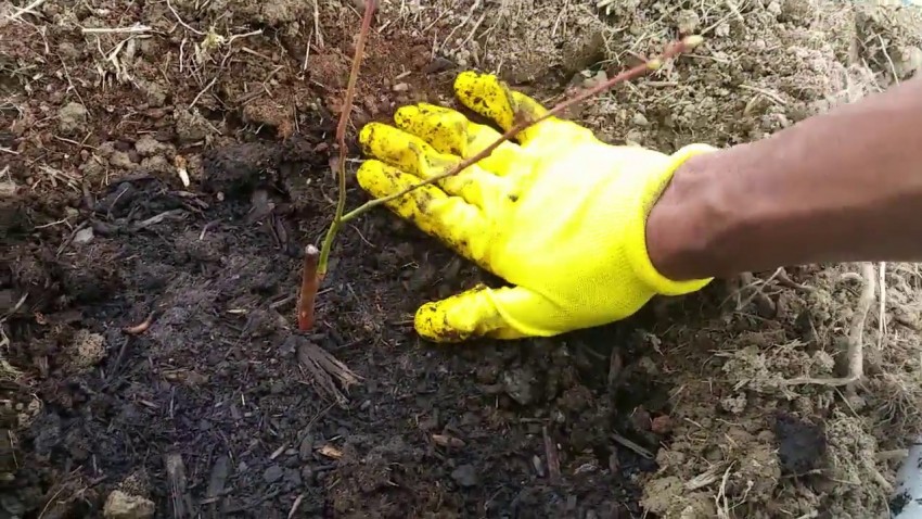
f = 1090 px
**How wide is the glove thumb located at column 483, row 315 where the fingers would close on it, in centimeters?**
Just about 2.9 centimeters.

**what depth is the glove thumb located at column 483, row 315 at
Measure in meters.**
0.623 meters.

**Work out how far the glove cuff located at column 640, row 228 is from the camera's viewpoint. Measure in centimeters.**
Its depth is about 60.0 centimeters.

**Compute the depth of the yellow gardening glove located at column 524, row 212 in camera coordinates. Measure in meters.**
0.638 meters, roughly.

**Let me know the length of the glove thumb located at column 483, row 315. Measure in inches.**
My estimate is 3.1 inches.

